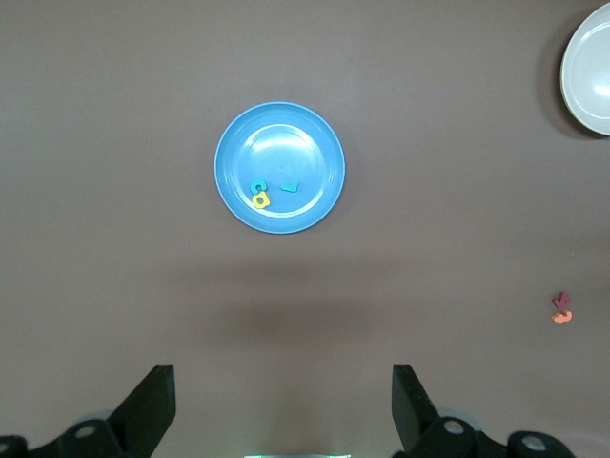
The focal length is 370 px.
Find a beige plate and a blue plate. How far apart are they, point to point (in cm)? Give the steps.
Beige plate: at (591, 67), depth ≈ 56.2 cm
Blue plate: at (287, 142), depth ≈ 57.4 cm
Difference across the image ≈ 48.0 cm
Depth difference = 57.4 - 56.2 = 1.2 cm
Straight-line distance = sqrt(difference across the image^2 + depth difference^2) = sqrt(48.0^2 + 1.2^2) = 48.0 cm
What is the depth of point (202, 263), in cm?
60.4
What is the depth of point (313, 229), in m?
0.60
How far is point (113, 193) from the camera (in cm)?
58.0
